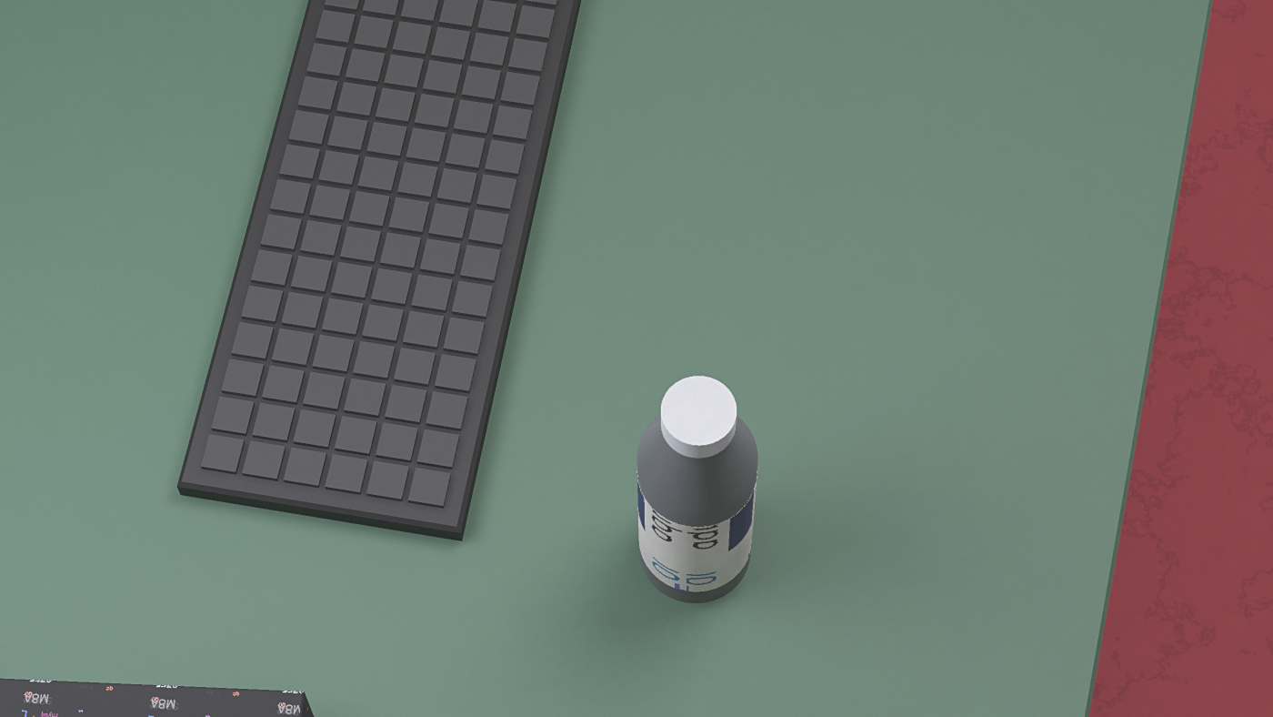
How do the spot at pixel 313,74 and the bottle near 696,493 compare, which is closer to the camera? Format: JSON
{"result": "bottle near 696,493"}
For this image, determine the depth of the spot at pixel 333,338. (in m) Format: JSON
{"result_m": 1.24}
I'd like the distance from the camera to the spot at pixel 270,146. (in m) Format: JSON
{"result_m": 1.28}
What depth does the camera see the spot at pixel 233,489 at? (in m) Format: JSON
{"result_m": 1.21}
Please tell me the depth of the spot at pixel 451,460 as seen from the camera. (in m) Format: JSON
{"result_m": 1.21}
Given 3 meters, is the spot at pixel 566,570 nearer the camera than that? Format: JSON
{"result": true}
